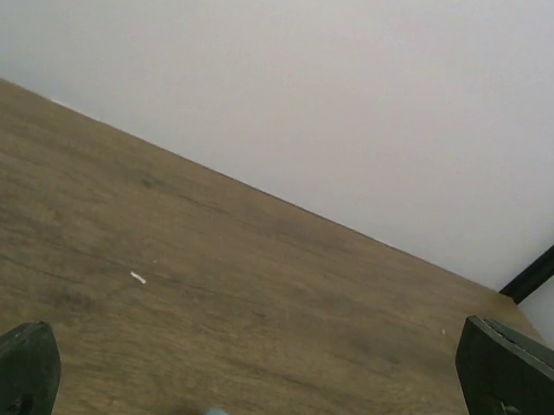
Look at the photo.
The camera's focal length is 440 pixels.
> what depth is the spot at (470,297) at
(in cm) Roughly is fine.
75
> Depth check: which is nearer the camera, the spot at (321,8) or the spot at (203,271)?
spot at (203,271)
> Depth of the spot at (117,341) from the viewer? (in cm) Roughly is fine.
31
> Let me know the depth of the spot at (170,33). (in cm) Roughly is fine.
50
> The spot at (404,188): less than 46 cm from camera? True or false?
false
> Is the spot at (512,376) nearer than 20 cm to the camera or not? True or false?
true
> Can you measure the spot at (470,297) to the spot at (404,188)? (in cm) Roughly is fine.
22
